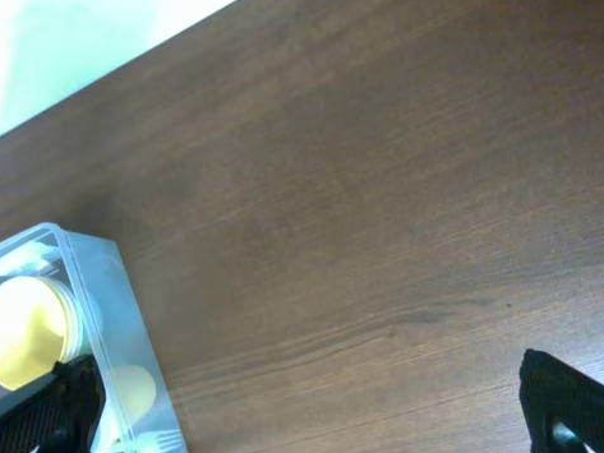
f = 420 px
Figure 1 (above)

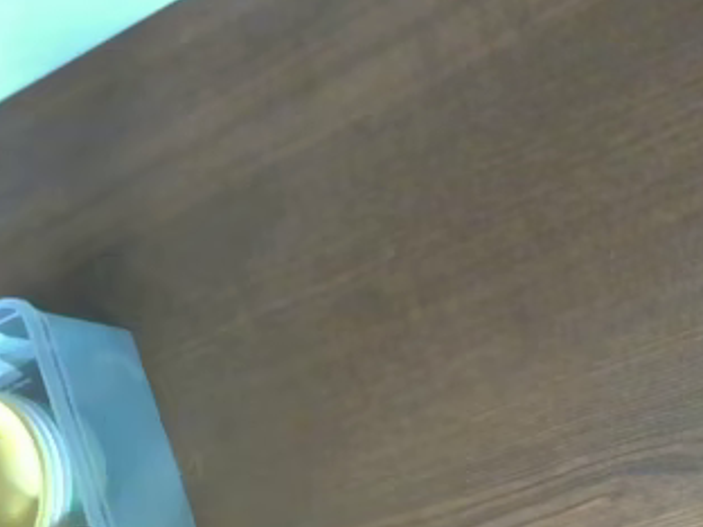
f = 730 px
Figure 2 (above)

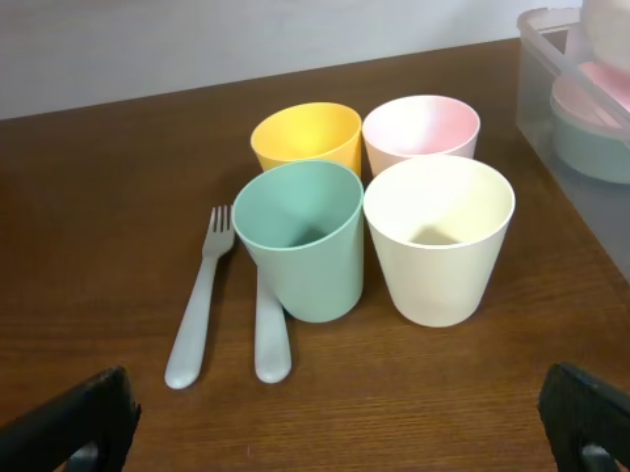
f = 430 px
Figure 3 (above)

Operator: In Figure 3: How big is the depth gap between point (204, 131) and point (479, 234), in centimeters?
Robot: Roughly 26.3 centimetres farther from the camera.
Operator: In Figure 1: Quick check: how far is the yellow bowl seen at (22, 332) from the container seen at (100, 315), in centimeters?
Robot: The distance is about 11.8 centimetres.
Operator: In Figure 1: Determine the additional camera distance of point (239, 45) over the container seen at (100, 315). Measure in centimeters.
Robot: Roughly 7.0 centimetres farther from the camera.
